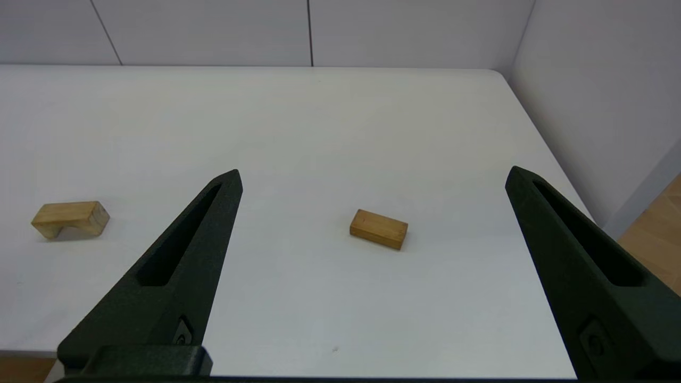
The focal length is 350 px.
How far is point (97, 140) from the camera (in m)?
0.508
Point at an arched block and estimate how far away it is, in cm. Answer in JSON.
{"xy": [68, 218], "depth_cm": 36.7}
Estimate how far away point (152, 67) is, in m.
0.682
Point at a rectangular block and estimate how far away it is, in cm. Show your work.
Location: (379, 228)
Edges: (352, 220), (405, 237)
Size in pixels = sqrt((405 - 352)^2 + (237 - 220)^2) = 56 px
Actual size: about 5.7 cm
Distance = focal length * actual size / size in pixels = 350 * 5.7 / 56 = 35.6 cm
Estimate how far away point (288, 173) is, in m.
0.450
